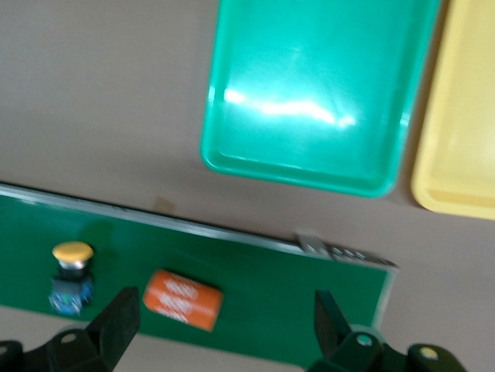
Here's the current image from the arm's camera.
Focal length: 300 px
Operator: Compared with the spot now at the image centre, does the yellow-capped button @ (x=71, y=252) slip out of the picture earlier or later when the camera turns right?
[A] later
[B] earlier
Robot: [B] earlier
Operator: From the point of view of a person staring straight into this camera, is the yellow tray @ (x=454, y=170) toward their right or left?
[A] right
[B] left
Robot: [B] left
